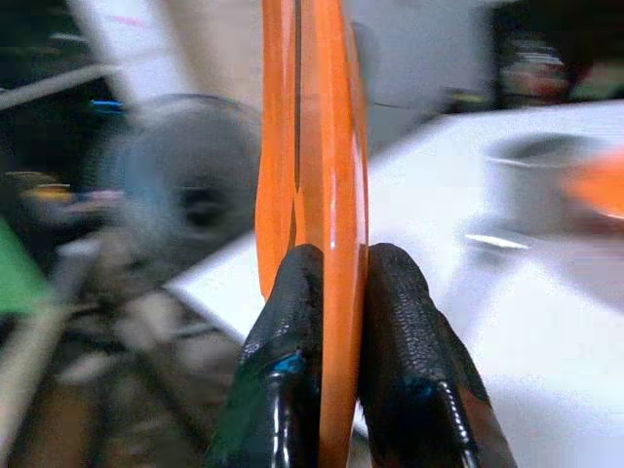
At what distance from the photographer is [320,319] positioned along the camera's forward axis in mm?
66

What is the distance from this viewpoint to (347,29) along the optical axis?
0.074 meters

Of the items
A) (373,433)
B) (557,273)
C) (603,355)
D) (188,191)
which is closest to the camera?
(373,433)

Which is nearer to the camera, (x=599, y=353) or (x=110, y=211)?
(x=599, y=353)

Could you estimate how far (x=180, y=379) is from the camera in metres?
0.933

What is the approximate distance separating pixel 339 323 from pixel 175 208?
2.912 feet

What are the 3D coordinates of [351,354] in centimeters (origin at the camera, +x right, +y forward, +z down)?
(0.7, 6.0, 1.9)

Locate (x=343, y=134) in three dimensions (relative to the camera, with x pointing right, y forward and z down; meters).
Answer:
(0.006, 0.066, -0.016)

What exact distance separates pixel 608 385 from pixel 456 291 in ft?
0.457

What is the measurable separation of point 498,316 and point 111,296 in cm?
86.5

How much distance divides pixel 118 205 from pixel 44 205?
14.1cm

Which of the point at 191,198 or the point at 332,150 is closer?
the point at 332,150

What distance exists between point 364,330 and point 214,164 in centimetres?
88.6

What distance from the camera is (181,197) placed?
89.1 centimetres

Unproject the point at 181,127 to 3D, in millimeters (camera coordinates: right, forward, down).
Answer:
(-287, 892, -233)

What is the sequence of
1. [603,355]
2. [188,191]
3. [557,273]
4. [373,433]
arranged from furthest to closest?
[188,191]
[557,273]
[603,355]
[373,433]

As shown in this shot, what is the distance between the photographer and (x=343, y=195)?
0.064m

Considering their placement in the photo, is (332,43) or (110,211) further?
(110,211)

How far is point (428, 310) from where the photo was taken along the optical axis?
67 millimetres

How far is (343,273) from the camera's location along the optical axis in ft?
0.204

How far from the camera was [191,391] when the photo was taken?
37.01 inches

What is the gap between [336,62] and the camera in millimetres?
69

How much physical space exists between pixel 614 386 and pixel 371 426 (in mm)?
263
